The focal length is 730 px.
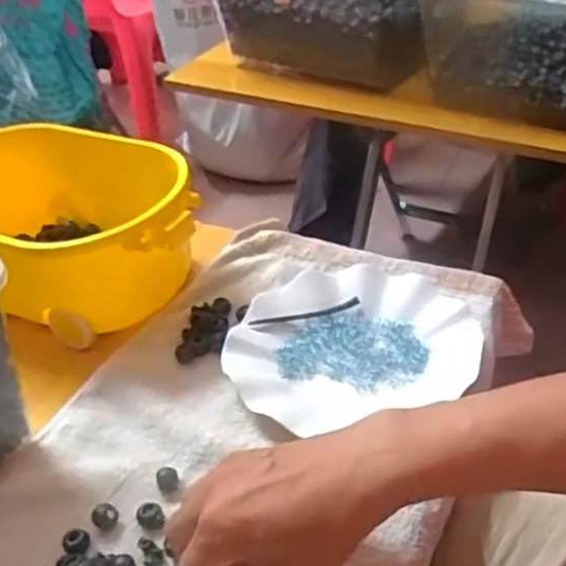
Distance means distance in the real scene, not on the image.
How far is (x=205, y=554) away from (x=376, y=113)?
697 mm

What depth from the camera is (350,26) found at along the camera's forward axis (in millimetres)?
984

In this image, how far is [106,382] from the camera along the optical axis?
55.8 centimetres

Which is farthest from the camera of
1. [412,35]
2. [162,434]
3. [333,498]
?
[412,35]

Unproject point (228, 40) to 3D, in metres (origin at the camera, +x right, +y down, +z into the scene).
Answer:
(-0.070, -0.329, 1.046)

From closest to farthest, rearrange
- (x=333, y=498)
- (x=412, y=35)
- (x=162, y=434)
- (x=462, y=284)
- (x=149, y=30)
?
(x=333, y=498) < (x=162, y=434) < (x=462, y=284) < (x=412, y=35) < (x=149, y=30)

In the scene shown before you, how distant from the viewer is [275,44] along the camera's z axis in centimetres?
104.0

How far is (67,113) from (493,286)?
50.29 inches

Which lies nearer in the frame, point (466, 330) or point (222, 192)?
point (466, 330)

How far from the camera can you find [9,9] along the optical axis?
1490 mm

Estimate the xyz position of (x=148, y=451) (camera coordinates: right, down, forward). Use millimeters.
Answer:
(-91, 117, 502)

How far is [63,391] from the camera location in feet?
1.90

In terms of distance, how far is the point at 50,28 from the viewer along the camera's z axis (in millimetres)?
1548

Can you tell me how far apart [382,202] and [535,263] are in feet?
1.12

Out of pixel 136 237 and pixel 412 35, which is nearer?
pixel 136 237

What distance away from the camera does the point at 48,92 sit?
5.333 feet

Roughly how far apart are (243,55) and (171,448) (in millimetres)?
698

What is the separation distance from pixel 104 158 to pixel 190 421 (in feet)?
0.89

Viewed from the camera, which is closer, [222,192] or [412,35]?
[412,35]

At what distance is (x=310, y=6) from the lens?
985 millimetres

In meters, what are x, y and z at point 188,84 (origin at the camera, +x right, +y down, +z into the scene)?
(-0.123, -0.264, 1.027)

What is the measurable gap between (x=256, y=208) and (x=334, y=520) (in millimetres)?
1534

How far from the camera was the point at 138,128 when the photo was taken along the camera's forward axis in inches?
83.78
